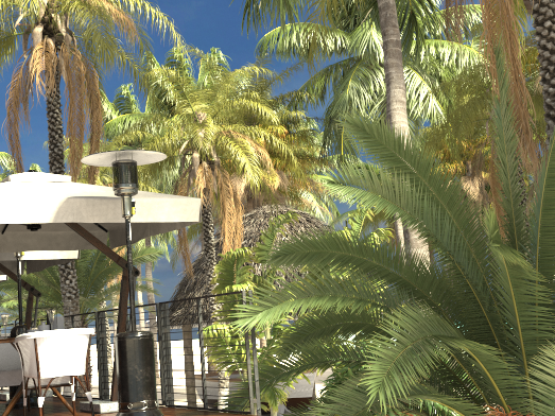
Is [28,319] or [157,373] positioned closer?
[28,319]

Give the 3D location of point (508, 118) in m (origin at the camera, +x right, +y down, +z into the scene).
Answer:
(1.99, -0.77, 8.18)

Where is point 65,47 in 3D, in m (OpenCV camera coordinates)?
(-5.18, -3.92, 22.75)

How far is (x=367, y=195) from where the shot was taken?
7.40 metres

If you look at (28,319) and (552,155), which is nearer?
(552,155)

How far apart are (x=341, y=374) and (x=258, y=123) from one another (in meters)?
20.8

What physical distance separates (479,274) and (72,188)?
146 inches

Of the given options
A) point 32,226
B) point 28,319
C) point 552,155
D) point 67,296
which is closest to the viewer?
point 552,155

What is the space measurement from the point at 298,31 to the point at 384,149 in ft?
80.5

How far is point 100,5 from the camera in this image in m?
21.9

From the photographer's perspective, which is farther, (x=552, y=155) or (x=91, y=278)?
(x=91, y=278)

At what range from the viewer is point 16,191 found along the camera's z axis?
7965 mm

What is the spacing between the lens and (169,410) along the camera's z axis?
855 cm

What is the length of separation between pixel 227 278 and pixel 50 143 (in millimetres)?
7525

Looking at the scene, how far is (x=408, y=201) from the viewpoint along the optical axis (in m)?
7.66

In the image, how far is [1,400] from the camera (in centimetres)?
1171

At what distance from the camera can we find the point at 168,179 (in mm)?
42133

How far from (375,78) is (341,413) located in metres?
25.4

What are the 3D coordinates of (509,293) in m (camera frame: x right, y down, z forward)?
(1.82, 0.67, 7.44)

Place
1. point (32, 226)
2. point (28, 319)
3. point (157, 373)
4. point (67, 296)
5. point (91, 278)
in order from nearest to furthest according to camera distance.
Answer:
point (32, 226) < point (28, 319) < point (67, 296) < point (91, 278) < point (157, 373)

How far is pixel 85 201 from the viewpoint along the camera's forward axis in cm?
790

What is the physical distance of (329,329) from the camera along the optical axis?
939cm

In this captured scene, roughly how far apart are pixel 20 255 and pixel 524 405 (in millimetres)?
5571
